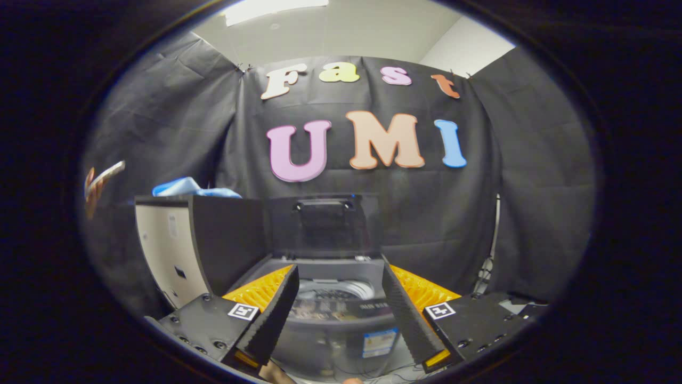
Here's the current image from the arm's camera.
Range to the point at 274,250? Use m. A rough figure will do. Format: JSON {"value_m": 0.54}
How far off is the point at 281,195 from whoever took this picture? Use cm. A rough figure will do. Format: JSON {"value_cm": 73}
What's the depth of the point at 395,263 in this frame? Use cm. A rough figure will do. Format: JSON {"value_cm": 70}
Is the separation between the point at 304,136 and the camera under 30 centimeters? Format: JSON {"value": false}
